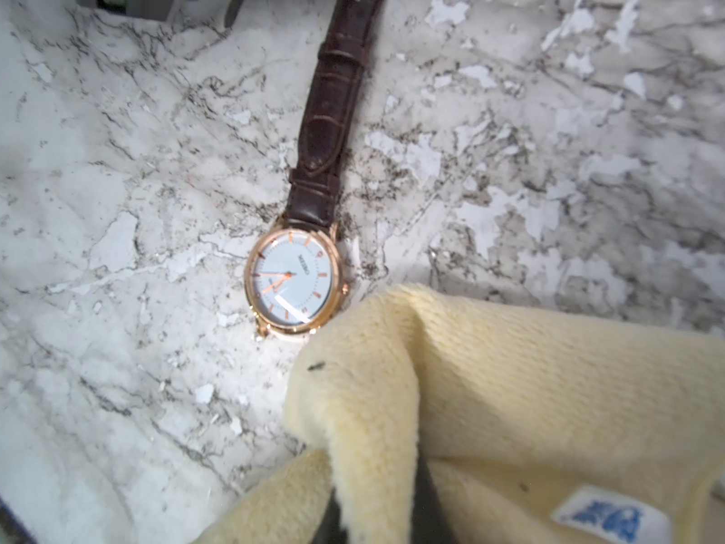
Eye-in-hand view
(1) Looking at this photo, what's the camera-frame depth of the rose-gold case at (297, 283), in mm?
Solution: ~119 mm
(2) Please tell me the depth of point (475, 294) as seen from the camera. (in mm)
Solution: ~106 mm
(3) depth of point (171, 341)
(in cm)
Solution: ~13.0 cm
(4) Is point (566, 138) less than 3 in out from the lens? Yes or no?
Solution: no
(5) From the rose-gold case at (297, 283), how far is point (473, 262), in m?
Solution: ~0.066 m
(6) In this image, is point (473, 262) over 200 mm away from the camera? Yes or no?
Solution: no
